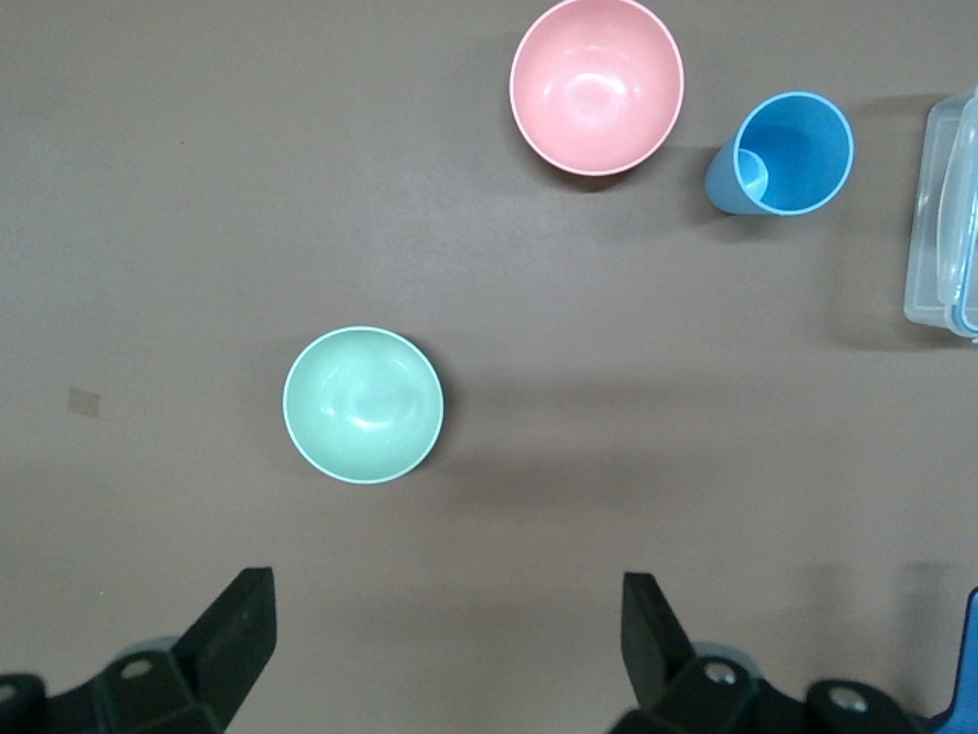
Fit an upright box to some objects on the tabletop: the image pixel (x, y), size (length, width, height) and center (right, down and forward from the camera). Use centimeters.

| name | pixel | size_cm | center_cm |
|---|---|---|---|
| blue plastic cup | [790, 155] | [8.3, 8.2, 10.0] | [21.7, -15.7, 46.2] |
| mint green bowl | [362, 404] | [13.3, 13.0, 4.1] | [-10.9, 3.2, 53.0] |

